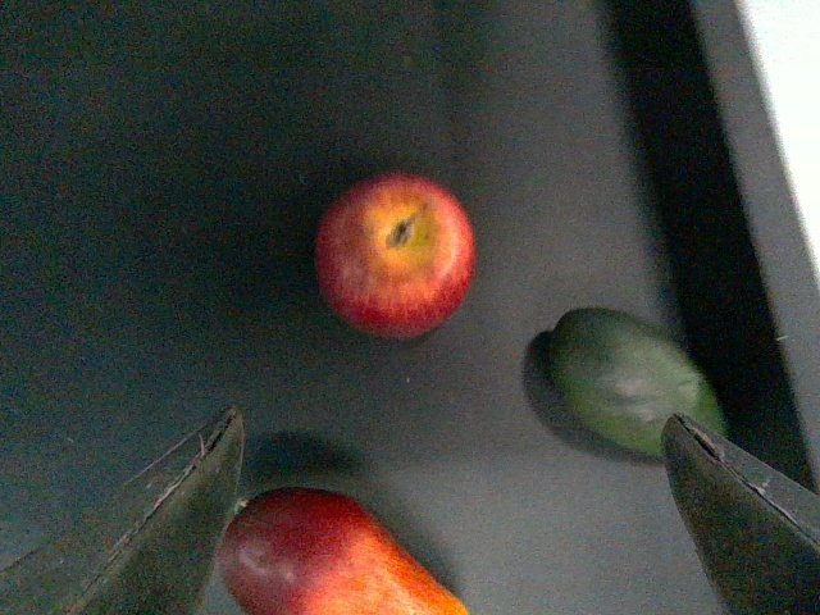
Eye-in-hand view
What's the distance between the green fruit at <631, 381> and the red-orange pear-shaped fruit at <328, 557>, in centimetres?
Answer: 15.2 centimetres
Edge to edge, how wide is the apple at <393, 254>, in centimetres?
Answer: 7.4 centimetres
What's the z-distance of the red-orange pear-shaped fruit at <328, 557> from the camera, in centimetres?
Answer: 20.5 centimetres
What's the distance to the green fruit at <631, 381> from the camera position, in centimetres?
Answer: 23.2 centimetres
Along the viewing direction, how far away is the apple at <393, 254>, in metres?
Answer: 0.218 metres
